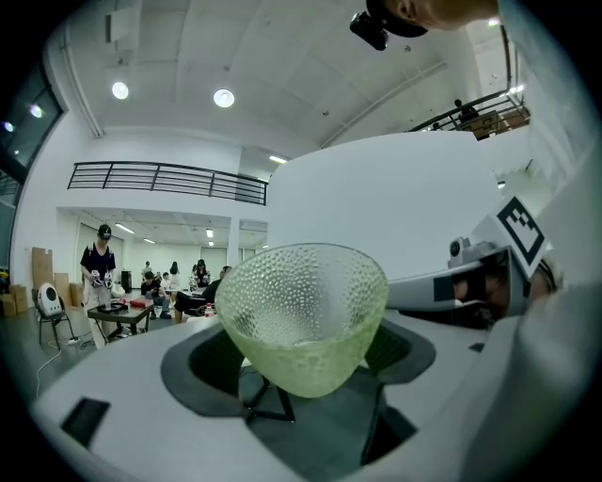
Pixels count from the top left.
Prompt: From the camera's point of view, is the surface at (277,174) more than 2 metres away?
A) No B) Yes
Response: B

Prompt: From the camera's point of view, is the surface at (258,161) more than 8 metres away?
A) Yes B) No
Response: B

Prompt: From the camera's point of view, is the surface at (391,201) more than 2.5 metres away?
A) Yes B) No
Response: B

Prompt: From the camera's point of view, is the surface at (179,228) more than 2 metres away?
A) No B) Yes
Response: B

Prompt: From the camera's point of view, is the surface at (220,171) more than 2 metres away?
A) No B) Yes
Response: B

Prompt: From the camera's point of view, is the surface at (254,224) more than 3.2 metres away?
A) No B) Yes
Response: B

